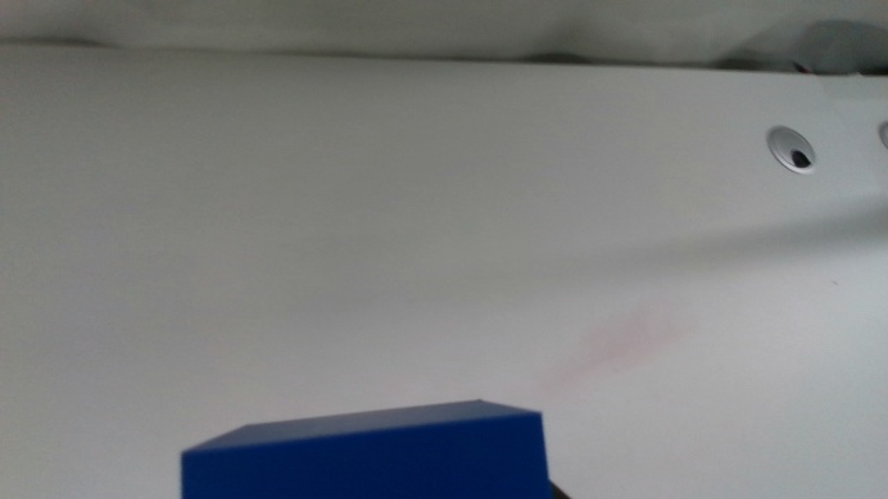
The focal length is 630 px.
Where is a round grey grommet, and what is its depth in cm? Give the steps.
Location: (791, 147)
Endpoints: (771, 129), (813, 171)
Apparent size = sqrt((813 - 771)^2 + (171 - 129)^2) = 59 px
True size: about 3.9 cm
Distance from the camera = focal length * true size / apparent size = 630 * 3.9 / 59 = 41.6 cm
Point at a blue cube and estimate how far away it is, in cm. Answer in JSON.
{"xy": [448, 451], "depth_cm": 8.8}
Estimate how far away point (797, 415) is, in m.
0.368
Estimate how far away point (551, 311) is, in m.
0.370
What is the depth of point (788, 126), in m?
0.434
